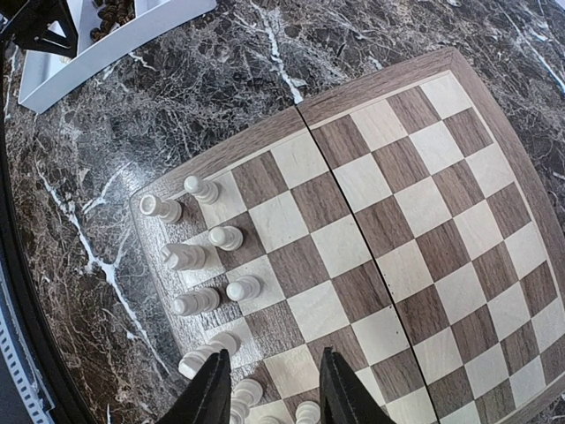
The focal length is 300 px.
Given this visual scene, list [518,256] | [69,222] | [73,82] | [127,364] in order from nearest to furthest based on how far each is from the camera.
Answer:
[518,256] < [127,364] < [69,222] < [73,82]

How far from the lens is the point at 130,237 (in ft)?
0.775

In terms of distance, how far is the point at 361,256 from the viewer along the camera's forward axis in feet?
0.579

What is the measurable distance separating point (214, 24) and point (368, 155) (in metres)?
0.206

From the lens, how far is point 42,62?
0.305 meters

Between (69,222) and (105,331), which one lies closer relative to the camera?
(105,331)

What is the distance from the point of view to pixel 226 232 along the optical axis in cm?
17.0

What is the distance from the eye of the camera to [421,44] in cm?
21.8

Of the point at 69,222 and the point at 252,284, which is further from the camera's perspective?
the point at 69,222

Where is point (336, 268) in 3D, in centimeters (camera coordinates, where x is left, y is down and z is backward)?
(-3.8, 3.3, -17.8)

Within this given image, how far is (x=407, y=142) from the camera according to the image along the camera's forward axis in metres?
0.183

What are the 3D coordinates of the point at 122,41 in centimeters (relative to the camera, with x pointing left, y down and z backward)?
(15.9, -17.9, -25.5)

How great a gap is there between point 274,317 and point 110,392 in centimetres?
18.5

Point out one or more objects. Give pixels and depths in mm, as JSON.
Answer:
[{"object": "board", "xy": [269, 353], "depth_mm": 177}]

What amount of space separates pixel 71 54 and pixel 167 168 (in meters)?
0.228

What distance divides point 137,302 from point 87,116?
0.202 m

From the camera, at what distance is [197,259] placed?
18.4cm

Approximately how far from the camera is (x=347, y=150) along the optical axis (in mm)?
189
